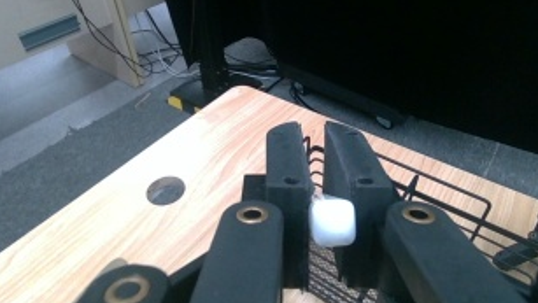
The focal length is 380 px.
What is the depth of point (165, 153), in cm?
54.9
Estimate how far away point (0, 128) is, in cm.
157.0
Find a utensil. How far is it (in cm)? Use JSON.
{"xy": [333, 223], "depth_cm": 7.8}
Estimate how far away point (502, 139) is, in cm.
124.3
